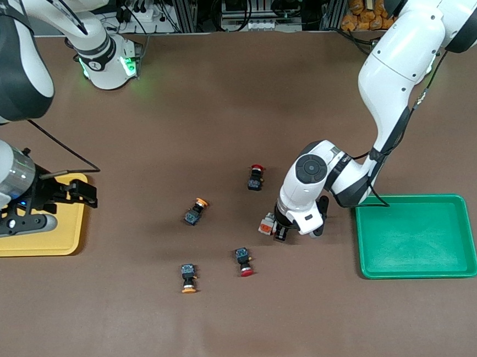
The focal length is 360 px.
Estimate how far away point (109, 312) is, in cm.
101.7
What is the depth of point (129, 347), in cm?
98.6
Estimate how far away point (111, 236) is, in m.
1.09
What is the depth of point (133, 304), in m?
1.03
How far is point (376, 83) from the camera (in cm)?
70.3
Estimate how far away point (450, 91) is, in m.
1.26
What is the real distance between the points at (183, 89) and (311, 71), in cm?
46.4
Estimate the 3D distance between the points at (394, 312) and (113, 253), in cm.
83.1
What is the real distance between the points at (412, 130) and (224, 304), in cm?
82.9
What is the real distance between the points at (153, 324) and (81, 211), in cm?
41.2
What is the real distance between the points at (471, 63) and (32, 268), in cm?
162.2
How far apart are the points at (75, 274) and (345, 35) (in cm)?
123.4
